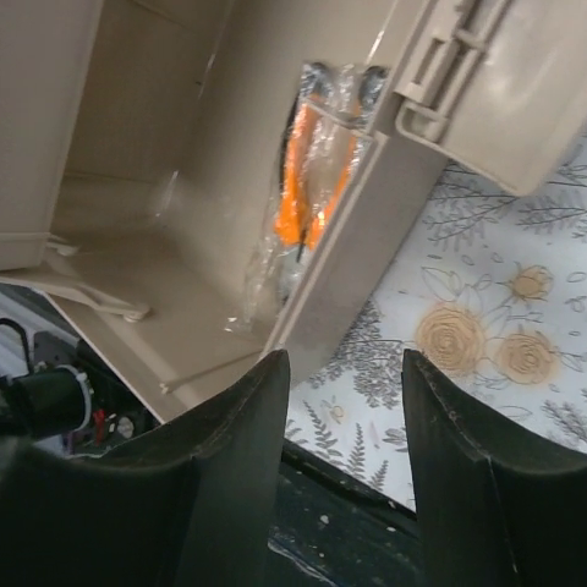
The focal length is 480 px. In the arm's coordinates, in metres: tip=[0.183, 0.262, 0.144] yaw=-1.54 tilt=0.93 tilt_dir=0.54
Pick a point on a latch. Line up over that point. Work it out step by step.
Latch: pixel (459, 29)
Where the gripper would land: (477, 317)
Offset right in the image ≈ 0.026 m (as if seen from straight overhead; perspective puts the point's pixel left of the landing spot)
Offset up in the image ≈ 0.102 m
Image right, in the arm's axes = (cos(yaw), sin(yaw)) = (cos(-1.54), sin(-1.54)) = (0.031, -1.000)
Image up, in the arm's axes = (-sin(yaw), cos(yaw)) = (1.000, 0.031)
Move = offset right · image right + offset up · image up = 0.026 · (0.031, -1.000) + 0.102 · (1.000, 0.031) = (0.103, -0.023) m
New position = tip + move = (0.183, 0.262) + (0.103, -0.023) = (0.286, 0.239) m
Distance to move = √(0.103² + (-0.023)²) = 0.106 m
Lined up before moving (within 0.02 m)? 0.106 ≥ 0.02, so no
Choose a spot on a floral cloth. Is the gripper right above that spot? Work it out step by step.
Floral cloth: pixel (577, 305)
Where the gripper would land: (477, 317)
Offset right in the image ≈ 0.048 m
Offset up in the image ≈ 0.010 m
Image right, in the arm's axes = (cos(yaw), sin(yaw)) = (cos(-1.54), sin(-1.54)) = (0.031, -1.000)
Image up, in the arm's axes = (-sin(yaw), cos(yaw)) = (1.000, 0.031)
Move = offset right · image right + offset up · image up = 0.048 · (0.031, -1.000) + 0.010 · (1.000, 0.031) = (0.011, -0.048) m
New position = tip + move = (0.183, 0.262) + (0.011, -0.048) = (0.194, 0.214) m
Distance to move = √(0.011² + (-0.048)²) = 0.049 m
Lined up (within 0.02 m)? 0.049 ≥ 0.02, so no
